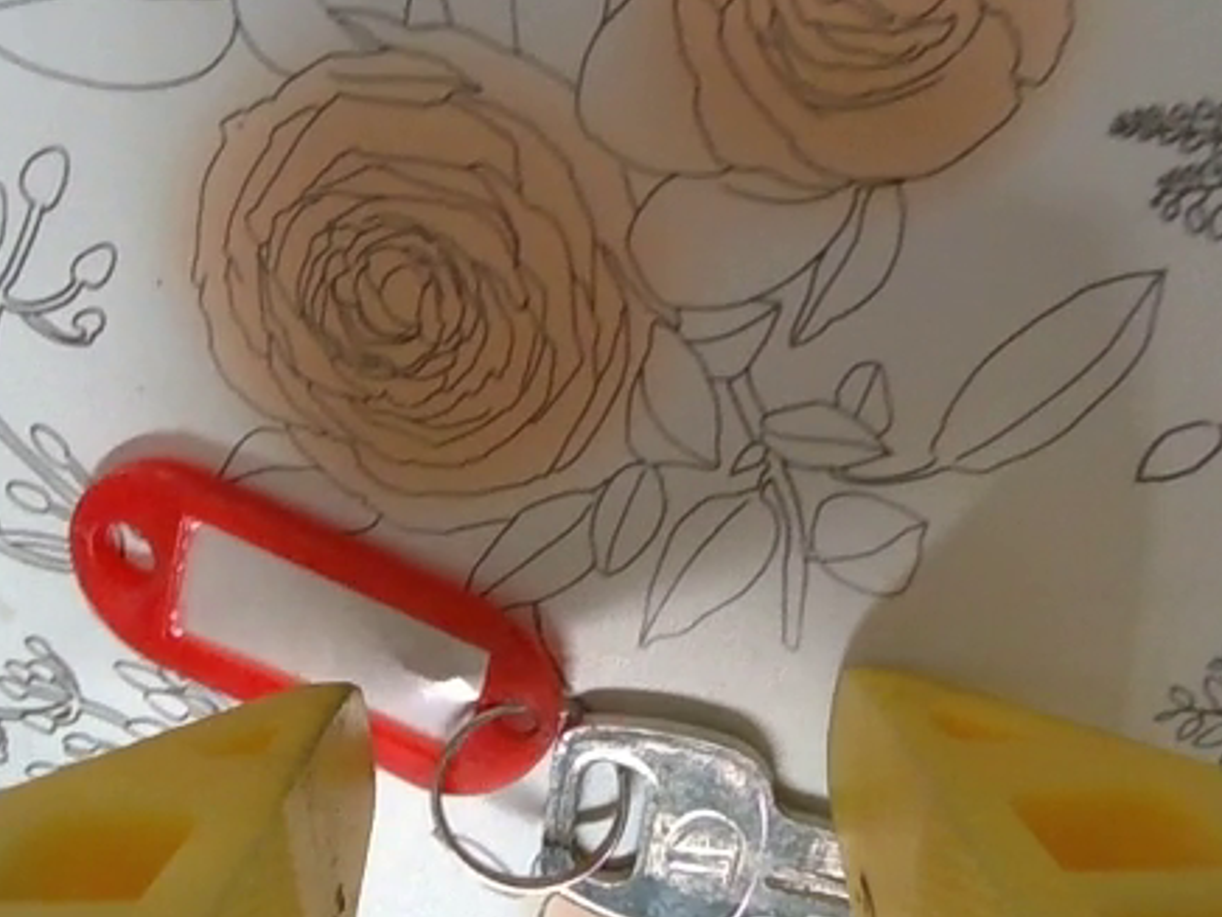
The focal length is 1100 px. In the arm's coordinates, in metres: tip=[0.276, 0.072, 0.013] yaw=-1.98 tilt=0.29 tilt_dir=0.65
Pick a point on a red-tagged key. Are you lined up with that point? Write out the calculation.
Red-tagged key: pixel (707, 839)
Where the gripper would land: (613, 697)
Error right in the picture ≈ 0.009 m
Error up in the picture ≈ -0.015 m
Picture right, in the arm's axes = (cos(yaw), sin(yaw)) = (cos(-1.98), sin(-1.98)) = (-0.398, -0.917)
Picture up, in the arm's axes = (-sin(yaw), cos(yaw)) = (0.917, -0.398)
Move = error right × picture right + error up × picture up = 0.009 × (-0.398, -0.917) + (-0.015) × (0.917, -0.398) = (-0.017, -0.002) m
Goal = tip + move = (0.276, 0.072) + (-0.017, -0.002) = (0.259, 0.070) m
Distance to move = √((-0.017)² + (-0.002)²) = 0.017 m
Lined up (within 0.02 m)? 0.017 < 0.02, so yes
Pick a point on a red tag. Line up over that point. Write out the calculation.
Red tag: pixel (315, 621)
Where the gripper would land: (613, 697)
Error right in the picture ≈ -0.029 m
Error up in the picture ≈ 0.004 m
Picture right, in the arm's axes = (cos(yaw), sin(yaw)) = (cos(-1.98), sin(-1.98)) = (-0.398, -0.917)
Picture up, in the arm's axes = (-sin(yaw), cos(yaw)) = (0.917, -0.398)
Move = error right × picture right + error up × picture up = -0.029 × (-0.398, -0.917) + 0.004 × (0.917, -0.398) = (0.015, 0.025) m
Goal = tip + move = (0.276, 0.072) + (0.015, 0.025) = (0.291, 0.097) m
Distance to move = √(0.015² + 0.025²) = 0.029 m
Lined up to begin with (within 0.02 m)? 0.029 ≥ 0.02, so no
